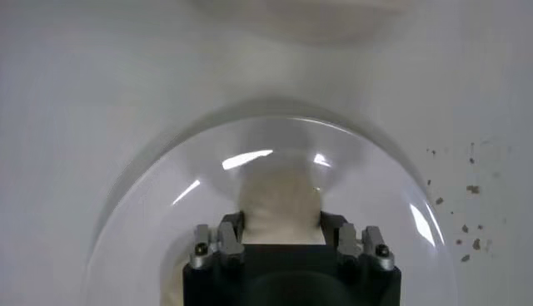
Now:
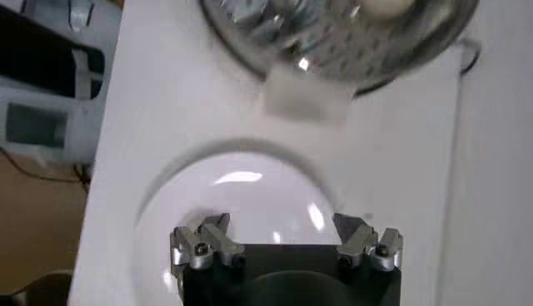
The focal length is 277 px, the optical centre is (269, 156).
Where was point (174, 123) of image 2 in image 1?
[127, 93]
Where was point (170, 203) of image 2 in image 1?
[140, 228]
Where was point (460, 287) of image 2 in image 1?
out of view
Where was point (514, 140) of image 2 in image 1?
out of view
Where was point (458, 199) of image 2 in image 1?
out of view
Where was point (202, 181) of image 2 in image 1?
[190, 181]
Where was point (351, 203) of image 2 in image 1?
[438, 173]
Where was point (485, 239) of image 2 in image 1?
out of view
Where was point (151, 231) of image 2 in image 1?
[117, 284]
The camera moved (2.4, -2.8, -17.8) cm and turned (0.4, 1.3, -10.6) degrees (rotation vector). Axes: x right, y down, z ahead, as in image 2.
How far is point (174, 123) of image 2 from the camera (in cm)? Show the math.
In image 1: (127, 93)
Lens distortion: small
Without the rotation = (127, 93) rotated by (-0.4, -1.3, 10.6) degrees = (133, 68)
Shift in y = 68 - 123 = -55 px
Pixels from centre = 68 - 156 = -88 px
Depth = (focal length * move down - pixels from centre * move ahead) / shift = (277 * (-2.8) - (-88) * (-17.8)) / (-55) = (-775.6 - 1566.4) / (-55) = -2342 / (-55) = 42.6 cm
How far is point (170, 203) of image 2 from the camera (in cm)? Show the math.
In image 1: (140, 228)
Lens distortion: small
Without the rotation = (140, 228) rotated by (-0.4, -1.3, 10.6) degrees = (121, 205)
Shift in x = 121 - 170 = -49 px
Pixels from centre = 121 - 269 = -148 px
Depth = (focal length * move right - pixels from centre * move ahead) / shift = (277 * 2.4 - (-148) * (-17.8)) / (-49) = (664.8 - 2634.4) / (-49) = -1969.6 / (-49) = 40.2 cm
